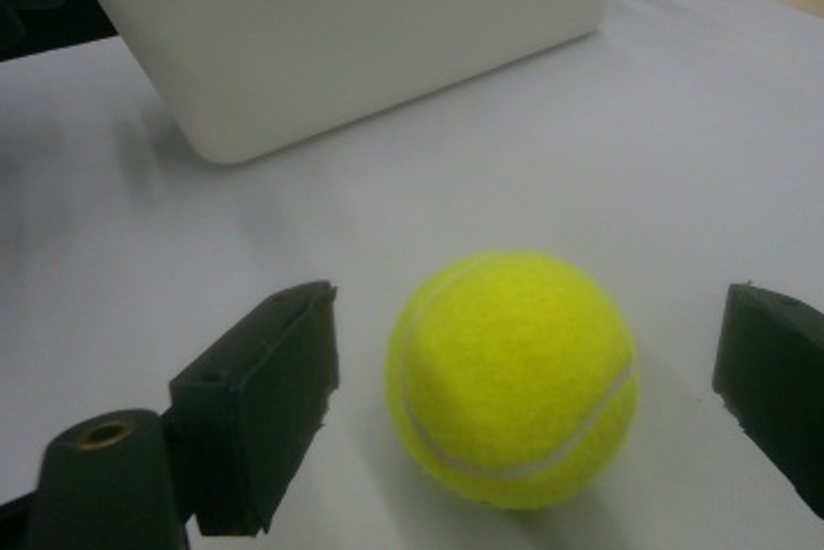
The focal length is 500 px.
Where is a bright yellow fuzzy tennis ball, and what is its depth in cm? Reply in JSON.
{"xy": [511, 386], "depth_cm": 10.4}
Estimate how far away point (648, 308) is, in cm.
19.0
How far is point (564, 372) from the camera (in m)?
0.106
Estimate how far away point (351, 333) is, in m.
0.188
